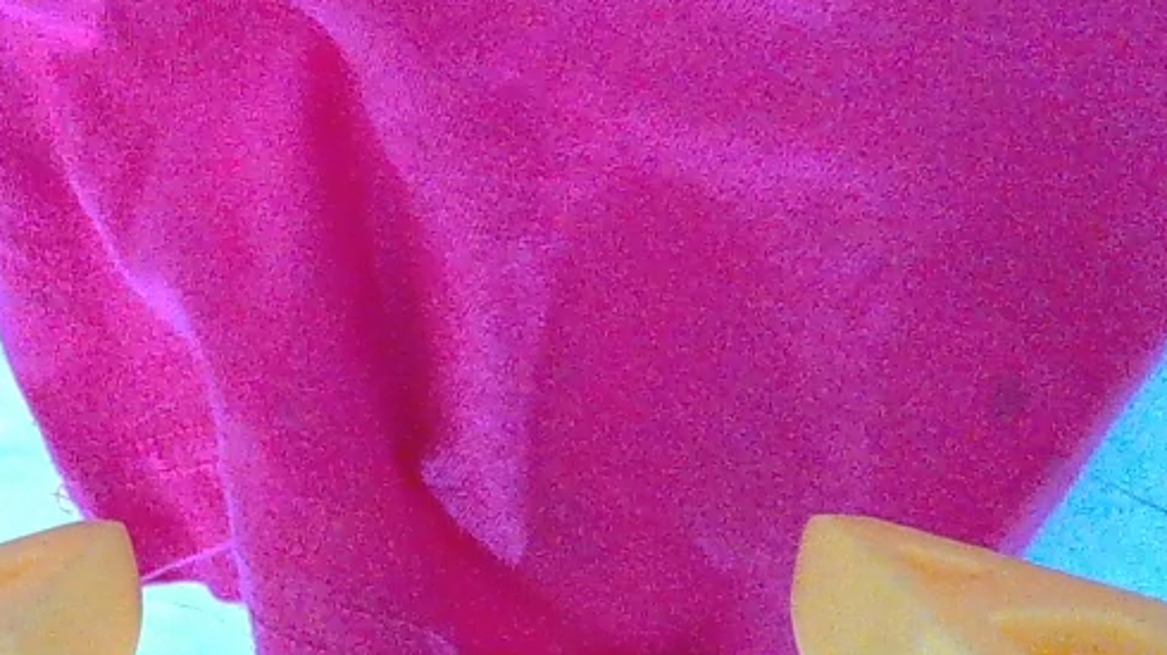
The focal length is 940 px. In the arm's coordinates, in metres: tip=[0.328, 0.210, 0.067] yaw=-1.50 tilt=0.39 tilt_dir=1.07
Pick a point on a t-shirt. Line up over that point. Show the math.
T-shirt: pixel (537, 122)
Where the gripper would land: (572, 368)
Gap right in the picture ~ -0.005 m
Gap up in the picture ~ 0.036 m
Picture right, in the arm's axes = (cos(yaw), sin(yaw)) = (cos(-1.50), sin(-1.50)) = (0.071, -0.997)
Picture up, in the arm's axes = (-sin(yaw), cos(yaw)) = (0.997, 0.071)
Move = gap right * picture right + gap up * picture up = -0.005 * (0.071, -0.997) + 0.036 * (0.997, 0.071) = (0.036, 0.008) m
Target = tip + move = (0.328, 0.210) + (0.036, 0.008) = (0.364, 0.218) m
Distance to move = sqrt(0.036**2 + 0.008**2) = 0.037 m
Lined up to begin with (within 0.02 m)? 0.037 >= 0.02, so no
